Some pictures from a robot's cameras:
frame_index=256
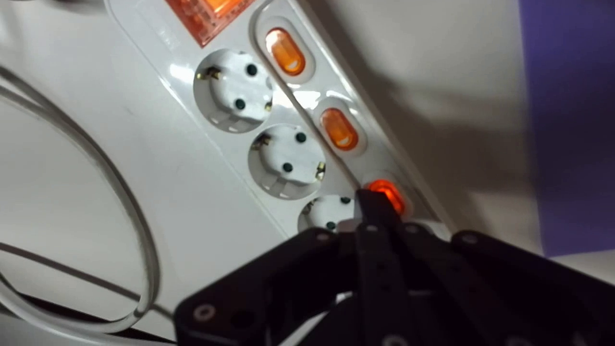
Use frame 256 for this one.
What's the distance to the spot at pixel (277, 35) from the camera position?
I'd estimate 6.2 inches.
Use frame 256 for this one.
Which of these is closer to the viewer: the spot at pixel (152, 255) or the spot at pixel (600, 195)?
The spot at pixel (600, 195) is nearer the lens.
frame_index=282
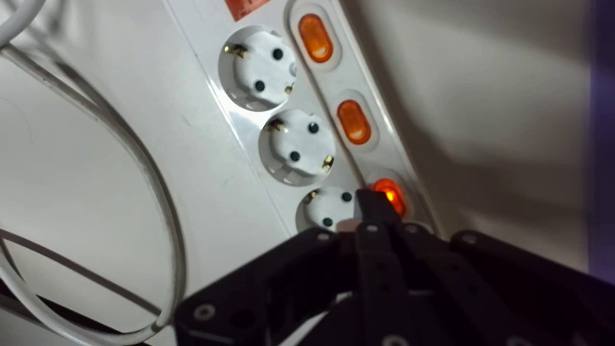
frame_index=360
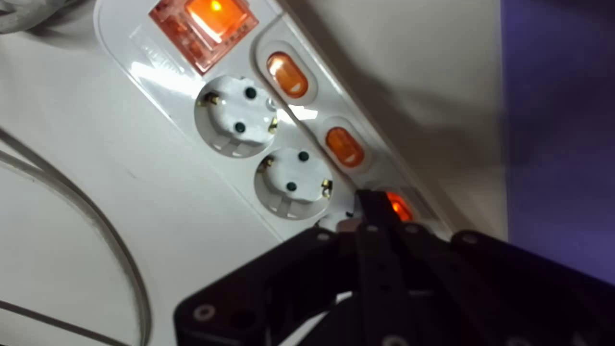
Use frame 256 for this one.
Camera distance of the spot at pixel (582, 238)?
Estimated at 7.9 inches.
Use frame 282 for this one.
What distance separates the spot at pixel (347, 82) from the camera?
I'd estimate 6.7 inches.
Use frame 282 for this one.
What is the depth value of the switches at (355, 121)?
It's about 6.8 inches away.
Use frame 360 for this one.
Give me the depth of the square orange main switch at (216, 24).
The square orange main switch at (216, 24) sits about 6.0 inches away.
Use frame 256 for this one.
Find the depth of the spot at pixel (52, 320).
That's 9.9 inches.
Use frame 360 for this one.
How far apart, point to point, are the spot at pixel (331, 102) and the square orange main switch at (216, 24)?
About 2.4 inches apart.
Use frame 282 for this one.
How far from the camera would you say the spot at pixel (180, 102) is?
Roughly 8.8 inches from the viewpoint.
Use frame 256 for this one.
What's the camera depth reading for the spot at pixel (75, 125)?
It's about 9.2 inches away.
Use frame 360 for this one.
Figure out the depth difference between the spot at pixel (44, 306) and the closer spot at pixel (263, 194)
Approximately 3.7 inches.
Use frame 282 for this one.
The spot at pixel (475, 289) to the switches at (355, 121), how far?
I'd say 4.0 inches.
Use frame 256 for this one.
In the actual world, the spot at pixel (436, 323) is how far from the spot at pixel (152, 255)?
Straight line: 9.2 inches.
